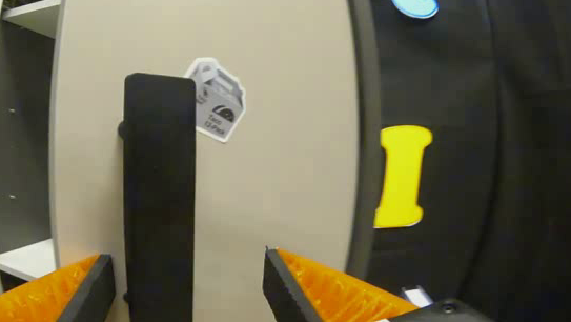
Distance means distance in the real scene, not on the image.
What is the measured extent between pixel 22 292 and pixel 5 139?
0.45 m

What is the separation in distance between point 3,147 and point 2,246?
0.19 meters

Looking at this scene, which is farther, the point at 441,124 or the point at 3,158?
the point at 441,124

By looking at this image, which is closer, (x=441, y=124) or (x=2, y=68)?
(x=2, y=68)

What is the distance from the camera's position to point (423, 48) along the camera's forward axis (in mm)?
902

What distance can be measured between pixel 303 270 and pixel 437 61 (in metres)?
0.96

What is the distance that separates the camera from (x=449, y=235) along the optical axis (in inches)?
37.61

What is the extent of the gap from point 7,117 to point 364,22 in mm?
516

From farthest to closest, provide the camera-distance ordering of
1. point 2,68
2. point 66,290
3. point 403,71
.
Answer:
point 403,71 → point 2,68 → point 66,290

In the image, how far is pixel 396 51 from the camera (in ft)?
2.97

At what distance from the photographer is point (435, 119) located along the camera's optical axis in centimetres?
92.2

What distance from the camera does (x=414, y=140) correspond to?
931 mm

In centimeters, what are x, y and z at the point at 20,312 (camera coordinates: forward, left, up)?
(7.8, 8.1, -6.5)

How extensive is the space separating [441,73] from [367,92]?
0.77 metres

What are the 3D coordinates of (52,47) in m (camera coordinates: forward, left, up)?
(0.468, 0.414, 0.226)

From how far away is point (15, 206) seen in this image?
0.41m

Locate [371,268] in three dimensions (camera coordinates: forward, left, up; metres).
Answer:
(0.967, -0.280, -0.371)

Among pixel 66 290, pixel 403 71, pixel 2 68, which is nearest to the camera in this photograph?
pixel 66 290

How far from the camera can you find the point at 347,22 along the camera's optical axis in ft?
0.93

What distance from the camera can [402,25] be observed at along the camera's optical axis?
89.6cm

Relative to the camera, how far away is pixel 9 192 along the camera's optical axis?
1.314ft

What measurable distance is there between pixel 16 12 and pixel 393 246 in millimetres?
1104

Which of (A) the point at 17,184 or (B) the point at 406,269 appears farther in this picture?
(B) the point at 406,269
